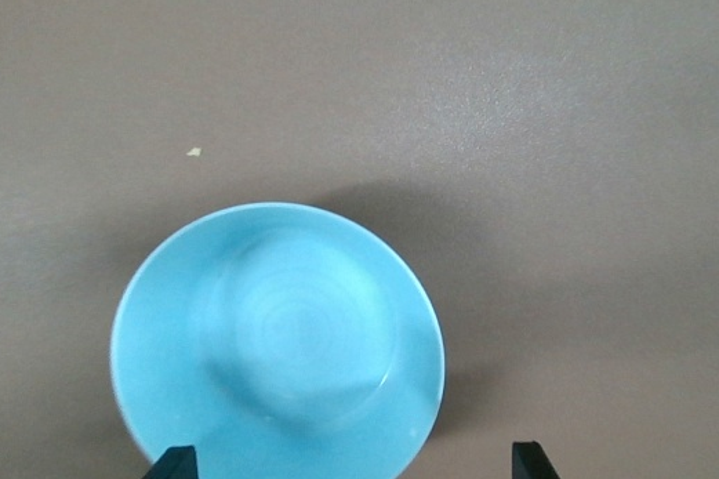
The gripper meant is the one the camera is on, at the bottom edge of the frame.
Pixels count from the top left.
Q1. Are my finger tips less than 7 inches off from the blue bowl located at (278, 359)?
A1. Yes.

